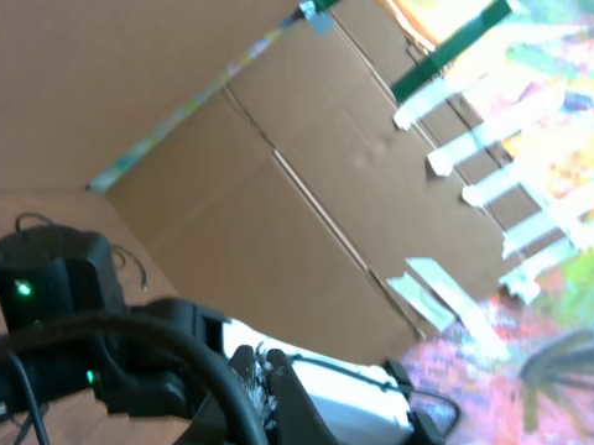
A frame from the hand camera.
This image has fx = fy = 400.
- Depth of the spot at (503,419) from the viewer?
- 101.7 centimetres.
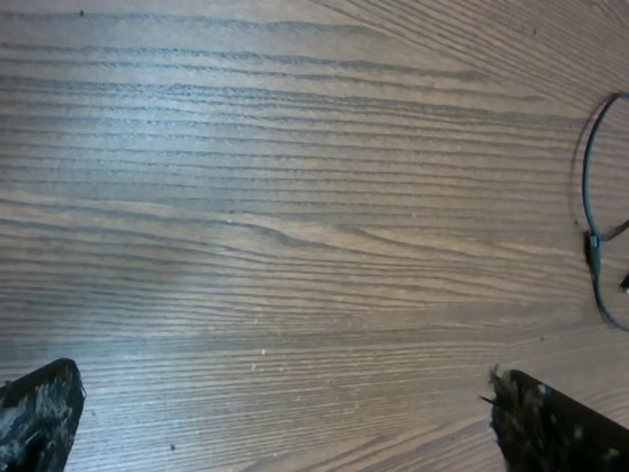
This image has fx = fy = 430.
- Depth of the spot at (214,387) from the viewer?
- 25.3 centimetres.
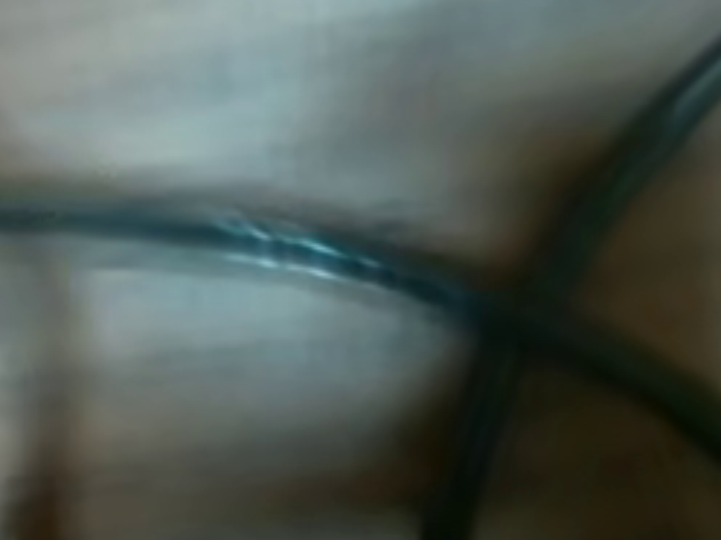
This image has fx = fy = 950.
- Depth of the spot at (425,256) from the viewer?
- 9.5 centimetres.
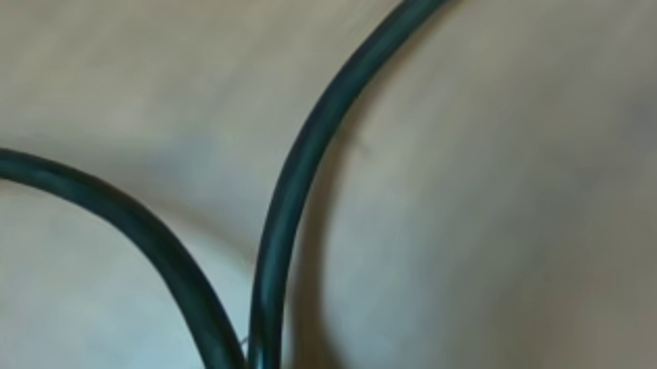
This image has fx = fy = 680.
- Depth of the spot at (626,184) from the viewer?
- 10.5 centimetres.
